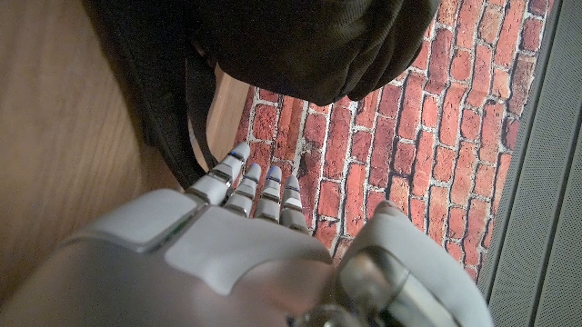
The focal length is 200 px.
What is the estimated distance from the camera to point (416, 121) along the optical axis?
0.595 meters

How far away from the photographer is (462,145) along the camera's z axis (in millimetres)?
612

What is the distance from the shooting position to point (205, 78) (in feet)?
0.619

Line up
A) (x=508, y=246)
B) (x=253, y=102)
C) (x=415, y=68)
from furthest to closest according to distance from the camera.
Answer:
(x=508, y=246) > (x=415, y=68) > (x=253, y=102)

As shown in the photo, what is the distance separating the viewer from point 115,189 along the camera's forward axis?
0.155m

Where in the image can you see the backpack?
[309, 45]

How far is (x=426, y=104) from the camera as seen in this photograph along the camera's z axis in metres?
0.599

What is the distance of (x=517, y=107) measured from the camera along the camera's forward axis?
62.6cm

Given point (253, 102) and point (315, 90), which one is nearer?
point (315, 90)

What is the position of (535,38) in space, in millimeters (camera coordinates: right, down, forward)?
(737, -375, 622)

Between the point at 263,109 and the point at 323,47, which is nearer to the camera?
the point at 323,47

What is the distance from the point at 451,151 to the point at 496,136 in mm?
155

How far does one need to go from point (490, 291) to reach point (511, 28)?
1.268m

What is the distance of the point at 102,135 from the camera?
0.425 ft

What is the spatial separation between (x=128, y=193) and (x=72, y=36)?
0.366 ft

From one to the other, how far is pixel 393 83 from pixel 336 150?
0.826 ft

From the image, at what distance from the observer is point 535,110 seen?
1192mm

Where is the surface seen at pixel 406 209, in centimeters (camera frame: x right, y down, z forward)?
(32.0, 10.3, 58.0)
